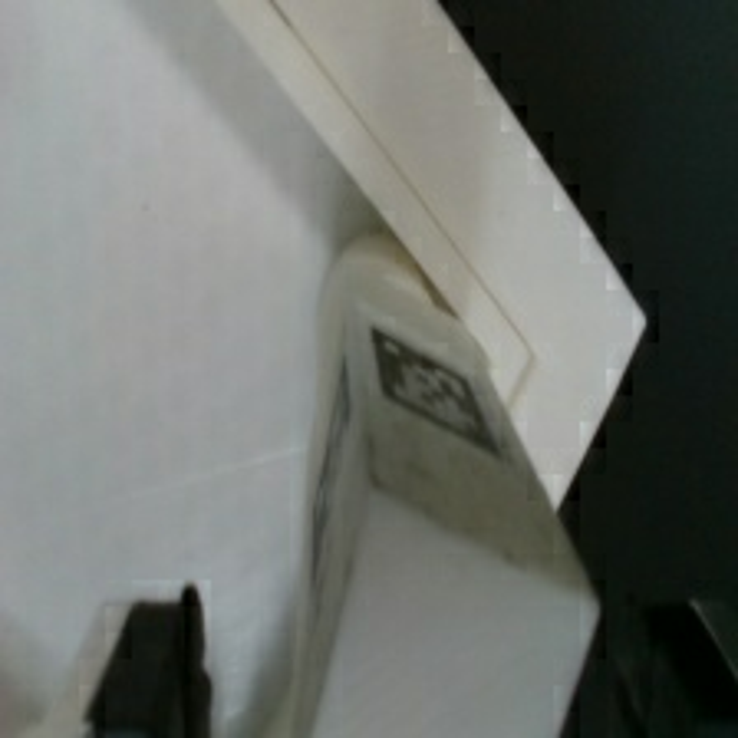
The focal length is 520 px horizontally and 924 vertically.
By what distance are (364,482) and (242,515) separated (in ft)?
0.344

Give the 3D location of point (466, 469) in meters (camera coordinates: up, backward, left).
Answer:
(-0.009, -0.076, -0.013)

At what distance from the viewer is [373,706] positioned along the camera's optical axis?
0.065m

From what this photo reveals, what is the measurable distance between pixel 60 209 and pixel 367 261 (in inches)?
3.17

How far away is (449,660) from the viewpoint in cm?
6.5

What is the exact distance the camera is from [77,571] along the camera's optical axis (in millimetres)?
157

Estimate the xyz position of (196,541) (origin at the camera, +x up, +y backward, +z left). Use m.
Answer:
(-0.031, -0.159, 0.054)

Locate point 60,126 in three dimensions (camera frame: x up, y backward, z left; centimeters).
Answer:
(3.4, -13.3, 8.0)

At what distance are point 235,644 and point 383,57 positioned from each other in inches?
4.46

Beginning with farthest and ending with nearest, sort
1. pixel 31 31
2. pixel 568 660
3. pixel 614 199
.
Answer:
pixel 614 199 → pixel 31 31 → pixel 568 660

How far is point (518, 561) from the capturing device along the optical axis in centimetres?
6.4

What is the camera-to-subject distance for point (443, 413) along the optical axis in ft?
0.274

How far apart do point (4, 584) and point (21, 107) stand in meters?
0.080

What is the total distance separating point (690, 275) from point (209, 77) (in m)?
0.143

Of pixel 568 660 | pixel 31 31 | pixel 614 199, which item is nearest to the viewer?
pixel 568 660

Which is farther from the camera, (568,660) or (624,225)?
(624,225)

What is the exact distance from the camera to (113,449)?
5.93 inches

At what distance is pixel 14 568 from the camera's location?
154 mm

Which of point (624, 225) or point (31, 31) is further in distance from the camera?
point (624, 225)

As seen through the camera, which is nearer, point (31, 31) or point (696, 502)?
point (31, 31)

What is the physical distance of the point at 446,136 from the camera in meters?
0.117

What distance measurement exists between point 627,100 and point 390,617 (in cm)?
12.3

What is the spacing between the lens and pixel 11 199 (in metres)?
0.135
